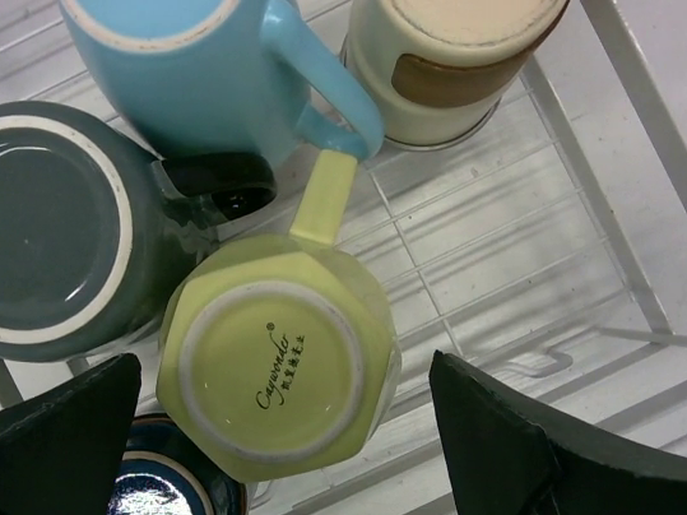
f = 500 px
Prompt: Which way should a wrist camera swing, left or right, to re-center its view from the tan cup seen at 456,75 to the upturned pale yellow-green ceramic cup seen at 274,376?
Response: Left

Prompt: If this picture were rotated 90 degrees clockwise, which of the light blue cup seen at 188,66 or the upturned pale yellow-green ceramic cup seen at 274,376 would be further left?
Response: The upturned pale yellow-green ceramic cup

Prompt: Would light from a torch held at the tan cup seen at 456,75 have to travel right or left across the picture to reach the upturned pale yellow-green ceramic cup seen at 274,376?
Response: Left

Prompt: Nudging the light blue cup seen at 188,66 so it sits nearer the image's vertical centre line means moving it which way, left or right?
Response: Right

